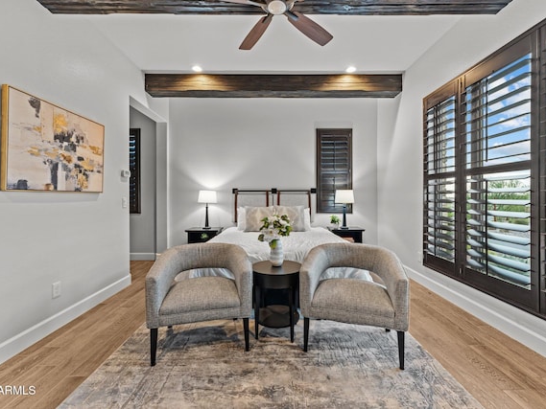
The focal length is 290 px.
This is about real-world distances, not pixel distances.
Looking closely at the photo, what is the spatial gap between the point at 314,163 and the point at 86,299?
12.5 ft

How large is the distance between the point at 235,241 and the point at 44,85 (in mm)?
2262

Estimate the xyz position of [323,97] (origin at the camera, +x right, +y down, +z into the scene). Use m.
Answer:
(0.82, -1.73, 4.65)

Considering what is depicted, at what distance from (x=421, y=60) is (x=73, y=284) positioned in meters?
4.89

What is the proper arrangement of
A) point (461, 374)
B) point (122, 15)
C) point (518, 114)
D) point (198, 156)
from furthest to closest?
1. point (198, 156)
2. point (122, 15)
3. point (518, 114)
4. point (461, 374)

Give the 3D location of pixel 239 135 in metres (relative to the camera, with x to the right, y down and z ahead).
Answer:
(-0.59, -1.22, 5.11)

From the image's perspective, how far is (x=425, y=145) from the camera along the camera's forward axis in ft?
12.4

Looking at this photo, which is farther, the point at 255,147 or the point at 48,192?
the point at 255,147

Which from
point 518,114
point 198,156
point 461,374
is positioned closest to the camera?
point 461,374

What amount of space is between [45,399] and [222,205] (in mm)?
3609

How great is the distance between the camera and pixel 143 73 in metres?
4.33

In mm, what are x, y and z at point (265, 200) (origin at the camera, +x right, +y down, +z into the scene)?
(-132, -68, 5047)

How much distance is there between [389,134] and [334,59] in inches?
66.7

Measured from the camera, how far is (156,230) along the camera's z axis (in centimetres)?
519

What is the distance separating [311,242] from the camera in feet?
10.2

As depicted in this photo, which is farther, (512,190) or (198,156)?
(198,156)

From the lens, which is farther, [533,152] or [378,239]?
[378,239]

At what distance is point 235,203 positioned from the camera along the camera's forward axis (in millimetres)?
5068

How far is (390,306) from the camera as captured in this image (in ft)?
6.60

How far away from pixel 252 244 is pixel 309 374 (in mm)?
1432

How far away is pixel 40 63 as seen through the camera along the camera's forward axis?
2451 mm

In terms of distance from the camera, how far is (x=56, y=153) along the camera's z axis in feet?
8.46

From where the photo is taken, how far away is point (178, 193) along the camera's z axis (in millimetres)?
5136
